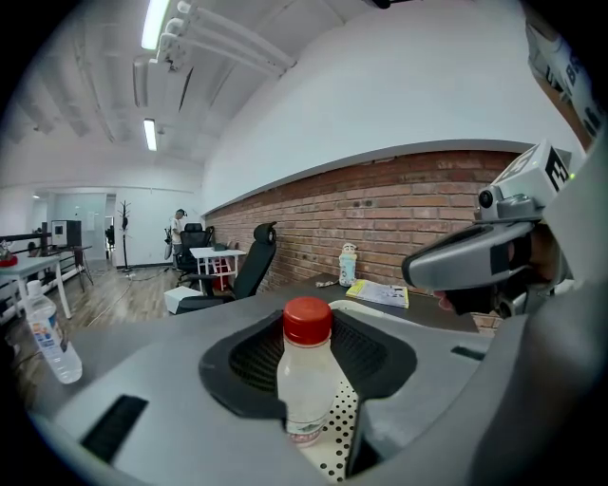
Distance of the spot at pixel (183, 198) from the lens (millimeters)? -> About 3336 mm.
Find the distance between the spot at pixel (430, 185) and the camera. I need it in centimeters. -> 52.1 cm or so.
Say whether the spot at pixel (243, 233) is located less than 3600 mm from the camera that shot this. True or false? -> True.
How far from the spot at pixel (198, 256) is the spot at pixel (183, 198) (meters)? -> Around 3.374 m.
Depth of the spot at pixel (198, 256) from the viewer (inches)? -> 53.1 in from the camera.
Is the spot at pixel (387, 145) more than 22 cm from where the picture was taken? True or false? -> True.
